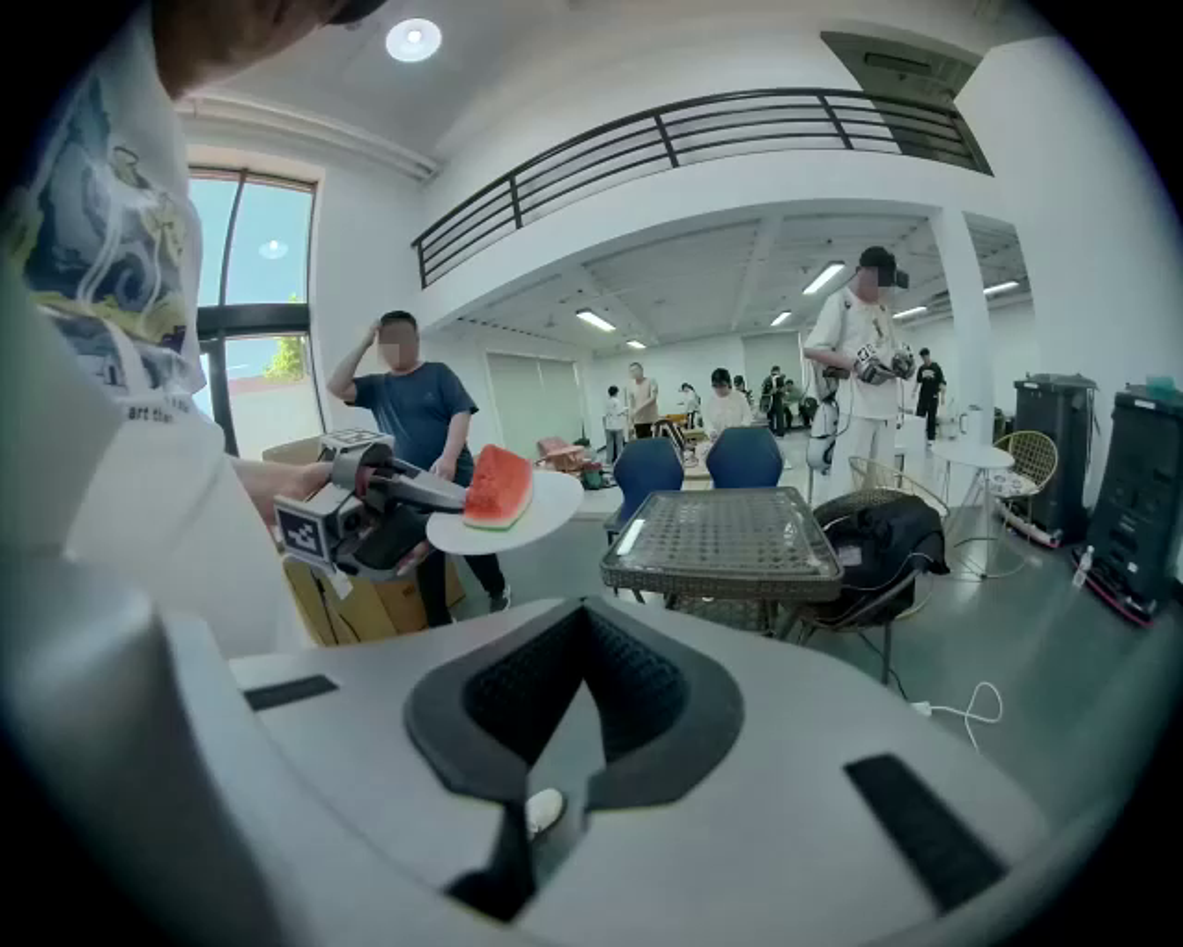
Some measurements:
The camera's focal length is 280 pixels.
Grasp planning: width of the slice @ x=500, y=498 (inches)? Best guess: 2.3 in.
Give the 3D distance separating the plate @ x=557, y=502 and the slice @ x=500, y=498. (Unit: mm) Just about 54 mm.
